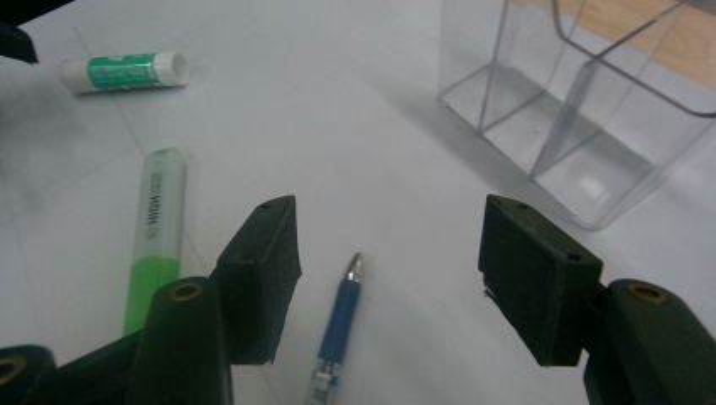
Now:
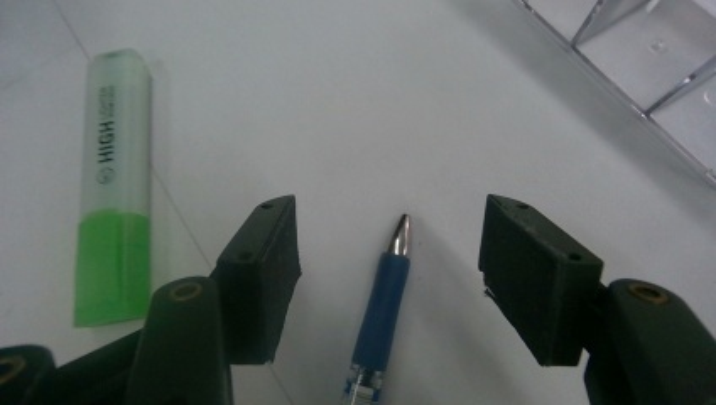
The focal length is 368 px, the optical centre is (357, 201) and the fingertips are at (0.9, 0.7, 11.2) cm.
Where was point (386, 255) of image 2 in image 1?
[343, 282]
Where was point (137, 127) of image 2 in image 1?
[175, 199]
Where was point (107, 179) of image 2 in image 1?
[152, 235]
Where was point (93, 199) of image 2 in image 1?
[142, 250]
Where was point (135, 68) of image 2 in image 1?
[176, 159]
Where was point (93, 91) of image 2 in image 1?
[146, 176]
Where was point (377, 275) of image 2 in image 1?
[337, 295]
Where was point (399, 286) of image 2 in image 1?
[352, 302]
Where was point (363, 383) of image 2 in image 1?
[324, 371]
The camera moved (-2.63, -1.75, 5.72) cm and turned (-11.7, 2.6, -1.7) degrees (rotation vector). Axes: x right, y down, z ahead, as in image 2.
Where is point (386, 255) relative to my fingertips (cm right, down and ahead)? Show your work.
Match in image 1: (343, 282)
Lens distortion: small
Without the rotation = (343, 282) rotated by (11.7, -2.6, 1.7) degrees = (325, 205)
Parallax in x = 325 - 386 = -61 px
Pixels from centre = 325 - 357 = -32 px
Depth = (focal length × move right - pixels from centre × move ahead) / parallax = (368 × (-2.63) - (-32) × 5.72) / (-61) = (-967.84 - (-183.04)) / (-61) = -784.8 / (-61) = 12.9 cm
Right of the camera = (x - centre x) × depth / focal length = (386 - 357) × 12.9 / 368 = 1.0 cm
Down from the camera = (y - centre y) × depth / focal length = (255 - 201) × 12.9 / 368 = 1.9 cm
Offset = (right, down, depth) - fingertips = (1.0, 1.9, 12.9) - (0.9, 0.7, 11.2) = (0.1, 1.2, 1.7) cm
If I closed now, would that point be between the fingertips? maybe
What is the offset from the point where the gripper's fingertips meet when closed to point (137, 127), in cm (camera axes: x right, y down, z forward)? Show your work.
Match in image 1: (175, 199)
Lens distortion: small
Without the rotation = (175, 199) rotated by (11.7, -2.6, 1.7) degrees = (150, 116)
Parallax in x = 150 - 137 = 13 px
Pixels from centre = 150 - 357 = -207 px
Depth = (focal length × move right - pixels from centre × move ahead) / parallax = (368 × (-2.63) - (-207) × 5.72) / 13 = (-967.84 - (-1184.04)) / 13 = 216.2 / 13 = 16.6 cm
Right of the camera = (x - centre x) × depth / focal length = (137 - 357) × 16.6 / 368 = -9.9 cm
Down from the camera = (y - centre y) × depth / focal length = (127 - 201) × 16.6 / 368 = -3.3 cm
Offset = (right, down, depth) - fingertips = (-9.9, -3.3, 16.6) - (0.9, 0.7, 11.2) = (-10.8, -4.0, 5.4) cm
If I closed now, would that point be between the fingertips? no
